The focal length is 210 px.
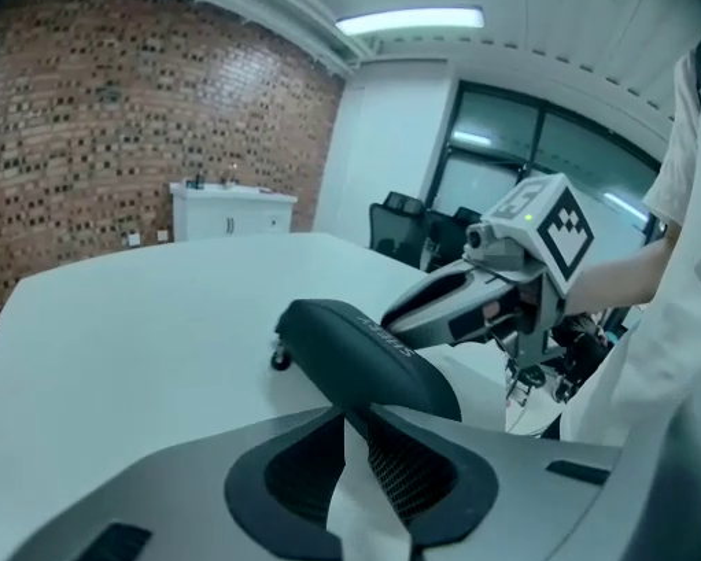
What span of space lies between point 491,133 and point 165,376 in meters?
2.826

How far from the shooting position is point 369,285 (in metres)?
0.387

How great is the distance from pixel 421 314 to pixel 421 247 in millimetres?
1498

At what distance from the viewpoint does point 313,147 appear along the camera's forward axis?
230.1 cm

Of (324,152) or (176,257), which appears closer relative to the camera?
(176,257)

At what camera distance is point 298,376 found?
171 mm

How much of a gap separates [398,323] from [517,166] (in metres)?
2.501

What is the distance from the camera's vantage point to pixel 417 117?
1.831 meters

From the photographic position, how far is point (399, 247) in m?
1.552

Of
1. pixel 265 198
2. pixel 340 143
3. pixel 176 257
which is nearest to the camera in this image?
pixel 176 257

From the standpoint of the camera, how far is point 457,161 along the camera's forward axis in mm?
2016

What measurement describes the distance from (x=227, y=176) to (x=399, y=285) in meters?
2.006

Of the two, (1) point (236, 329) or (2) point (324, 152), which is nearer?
(1) point (236, 329)

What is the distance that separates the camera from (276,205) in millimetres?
1752

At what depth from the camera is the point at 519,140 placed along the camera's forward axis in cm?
158.8

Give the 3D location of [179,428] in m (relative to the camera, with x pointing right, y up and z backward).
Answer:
(-0.119, -0.098, -0.097)

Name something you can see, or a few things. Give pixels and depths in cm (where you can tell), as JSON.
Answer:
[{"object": "small metal fitting", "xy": [277, 357], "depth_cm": 17.5}, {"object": "case", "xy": [364, 351]}]

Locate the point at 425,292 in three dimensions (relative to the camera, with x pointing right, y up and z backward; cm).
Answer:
(6.9, -1.1, -18.5)
